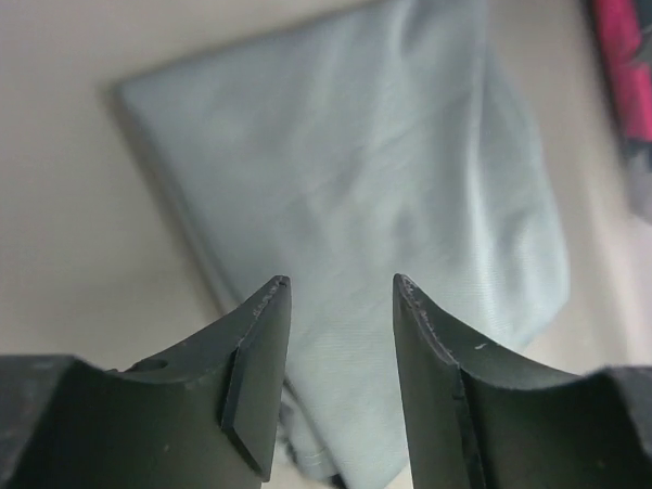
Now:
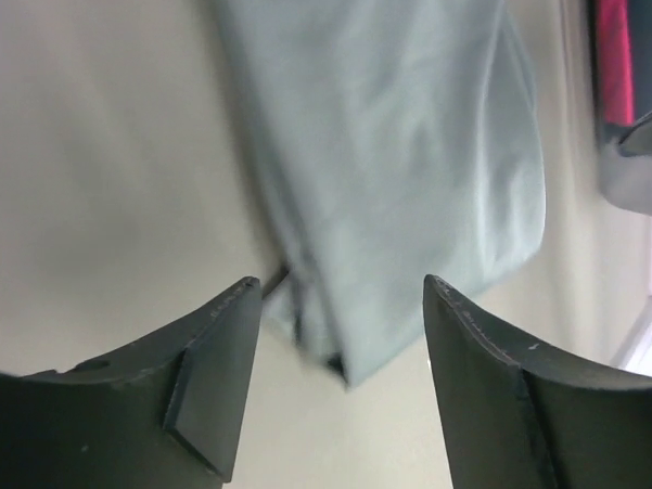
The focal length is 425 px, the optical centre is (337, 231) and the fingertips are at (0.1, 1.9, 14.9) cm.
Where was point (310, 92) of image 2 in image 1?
[267, 202]
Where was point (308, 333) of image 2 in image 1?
[301, 459]
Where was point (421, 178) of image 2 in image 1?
[410, 266]
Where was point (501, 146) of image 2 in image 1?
[501, 208]
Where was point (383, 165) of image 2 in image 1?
[363, 262]
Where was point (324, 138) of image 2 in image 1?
[290, 248]
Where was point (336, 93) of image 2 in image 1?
[299, 195]
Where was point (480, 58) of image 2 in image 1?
[461, 119]
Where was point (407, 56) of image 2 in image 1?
[376, 137]
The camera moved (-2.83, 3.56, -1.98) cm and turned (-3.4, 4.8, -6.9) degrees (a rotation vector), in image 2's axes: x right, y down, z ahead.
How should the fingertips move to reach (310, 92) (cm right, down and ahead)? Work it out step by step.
Match in image 1: (267, 202)
Lens distortion: small
Corrected for the turn = (267, 202) rotated by (3.4, -4.8, 6.9) degrees = (235, 165)
Parallax in x = 235 - 310 = -75 px
Pixels from centre = 235 - 337 = -102 px
Depth = (focal length * move right - pixels from centre * move ahead) / parallax = (425 * (-2.83) - (-102) * (-1.98)) / (-75) = (-1202.75 - 201.96) / (-75) = -1404.71 / (-75) = 18.7 cm
Right of the camera = (x - centre x) * depth / focal length = (310 - 337) * 18.7 / 425 = -1.2 cm
Down from the camera = (y - centre y) * depth / focal length = (92 - 231) * 18.7 / 425 = -6.1 cm
From the fingertips = (right, down, depth) - fingertips = (-1.2, -6.1, 18.7) - (0.1, 1.9, 14.9) = (-1.3, -8.0, 3.8) cm
Between the fingers? no
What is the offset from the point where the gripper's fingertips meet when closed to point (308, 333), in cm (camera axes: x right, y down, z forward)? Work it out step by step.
Match in image 1: (301, 459)
Lens distortion: small
Corrected for the turn = (301, 459) rotated by (3.4, -4.8, 6.9) degrees = (241, 422)
Parallax in y = 422 - 333 = 89 px
Pixels from centre = 422 - 231 = 191 px
Depth = (focal length * move down - pixels from centre * move ahead) / parallax = (425 * 3.56 - 191 * (-1.98)) / 89 = (1513 - (-378.18)) / 89 = 1891.18 / 89 = 21.2 cm
Right of the camera = (x - centre x) * depth / focal length = (308 - 337) * 21.2 / 425 = -1.4 cm
Down from the camera = (y - centre y) * depth / focal length = (333 - 231) * 21.2 / 425 = 5.1 cm
From the fingertips = (right, down, depth) - fingertips = (-1.4, 5.1, 21.2) - (0.1, 1.9, 14.9) = (-1.5, 3.2, 6.3) cm
Between the fingers? no
